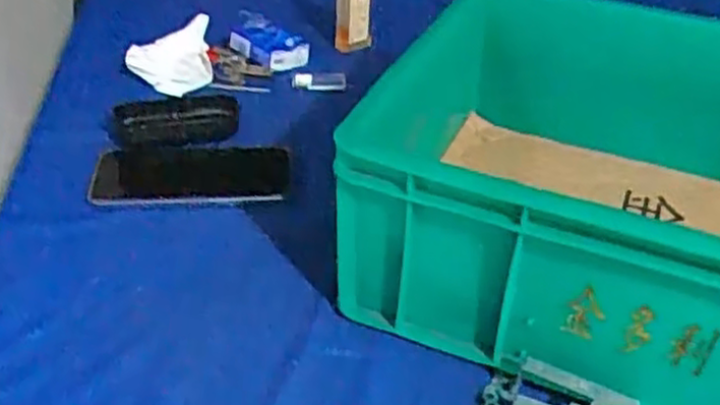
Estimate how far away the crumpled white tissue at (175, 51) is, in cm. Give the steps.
Edge pixels: (124, 60), (209, 20)
Actual size: about 9.6 cm
Apparent size = sqrt((209 - 124)^2 + (60 - 20)^2) = 94 px
Focal length: about 770 px
Depth = focal length * actual size / apparent size = 770 * 9.6 / 94 = 78.6 cm
